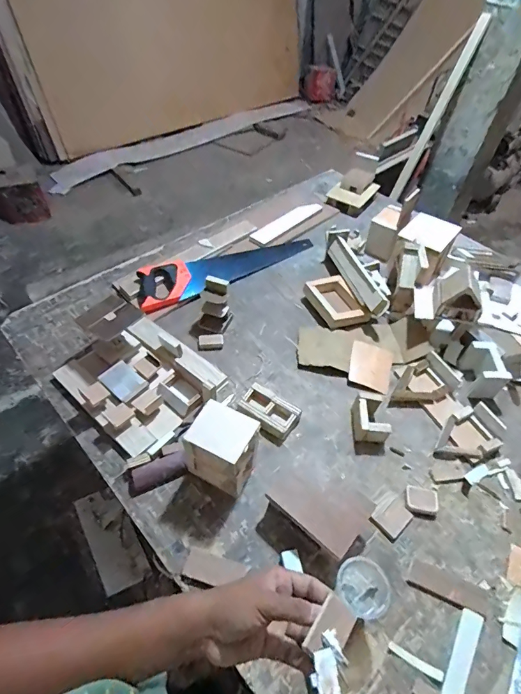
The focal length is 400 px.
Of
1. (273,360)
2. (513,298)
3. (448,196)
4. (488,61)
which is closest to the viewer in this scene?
(273,360)

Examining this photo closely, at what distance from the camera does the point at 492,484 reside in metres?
0.741

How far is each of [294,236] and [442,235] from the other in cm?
41.5

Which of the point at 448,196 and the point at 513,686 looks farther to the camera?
the point at 448,196

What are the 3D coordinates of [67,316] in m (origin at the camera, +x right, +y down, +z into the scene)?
(-0.470, -0.074, 0.965)

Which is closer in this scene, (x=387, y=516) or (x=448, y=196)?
(x=387, y=516)

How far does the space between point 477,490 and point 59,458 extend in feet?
5.048

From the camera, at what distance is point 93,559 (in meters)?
1.302

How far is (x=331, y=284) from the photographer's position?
3.407 feet

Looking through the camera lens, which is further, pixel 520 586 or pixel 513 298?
pixel 513 298

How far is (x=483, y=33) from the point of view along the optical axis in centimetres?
140.1

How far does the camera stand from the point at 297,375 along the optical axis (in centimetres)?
87.8

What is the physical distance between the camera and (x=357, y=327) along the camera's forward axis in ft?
3.172

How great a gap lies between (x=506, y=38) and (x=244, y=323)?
1.385 meters

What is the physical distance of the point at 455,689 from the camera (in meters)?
0.541

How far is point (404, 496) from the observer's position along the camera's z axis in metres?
0.708

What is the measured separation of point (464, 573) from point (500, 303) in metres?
0.691

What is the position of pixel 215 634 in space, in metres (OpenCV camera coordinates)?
(-0.043, 0.274, 0.378)

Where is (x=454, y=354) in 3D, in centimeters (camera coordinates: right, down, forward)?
(46.1, 1.7, 94.0)

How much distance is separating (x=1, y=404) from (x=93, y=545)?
0.869 m

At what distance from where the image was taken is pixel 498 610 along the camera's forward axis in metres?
0.609

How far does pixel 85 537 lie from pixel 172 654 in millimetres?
1175

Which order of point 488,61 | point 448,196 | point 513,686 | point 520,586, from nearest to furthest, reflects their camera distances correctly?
point 513,686 < point 520,586 < point 488,61 < point 448,196
